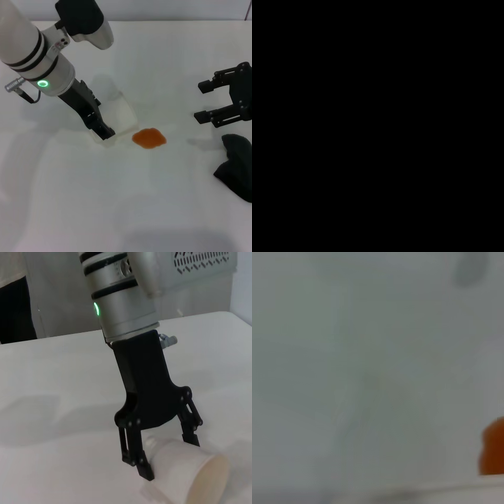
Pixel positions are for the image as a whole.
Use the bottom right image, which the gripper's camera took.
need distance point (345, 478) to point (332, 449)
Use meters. roughly 0.014 meters
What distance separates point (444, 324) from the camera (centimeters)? roughly 27.5 centimeters
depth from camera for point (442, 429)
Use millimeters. roughly 252 millimeters
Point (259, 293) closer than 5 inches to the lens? no
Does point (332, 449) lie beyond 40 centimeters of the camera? no
